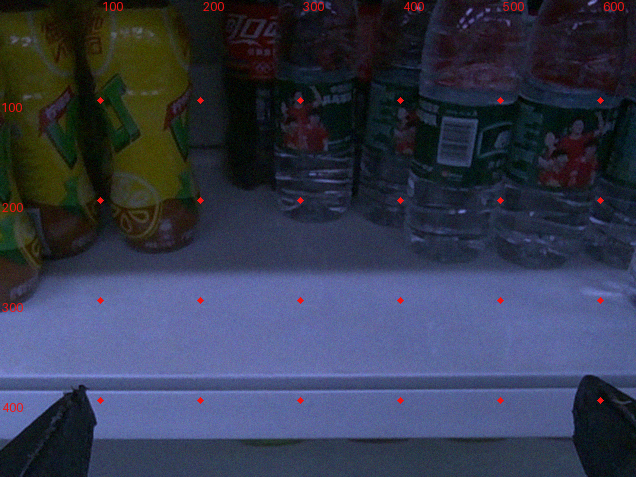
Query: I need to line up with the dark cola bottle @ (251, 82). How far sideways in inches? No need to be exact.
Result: About 1 inch left.
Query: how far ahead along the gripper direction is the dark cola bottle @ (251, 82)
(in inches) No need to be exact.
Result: The dark cola bottle @ (251, 82): 17 inches.
